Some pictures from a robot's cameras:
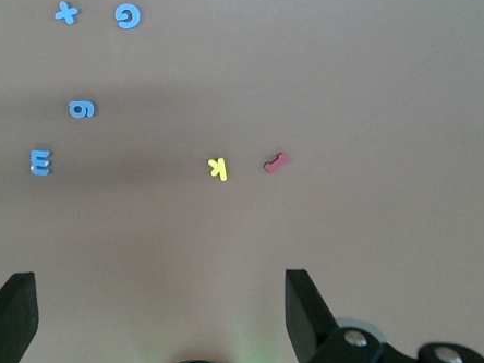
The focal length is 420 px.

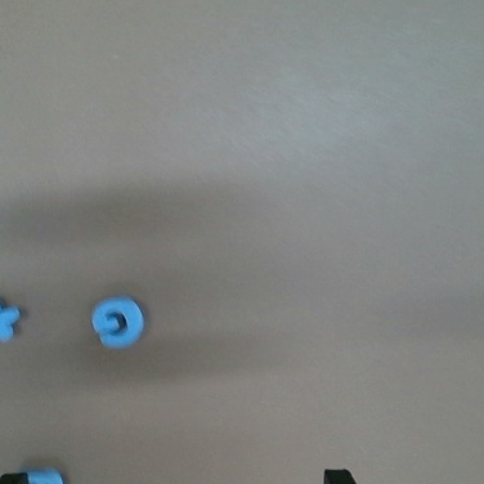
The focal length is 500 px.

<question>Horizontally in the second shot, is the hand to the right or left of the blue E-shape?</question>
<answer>right</answer>
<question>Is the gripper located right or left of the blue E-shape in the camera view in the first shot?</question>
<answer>right</answer>
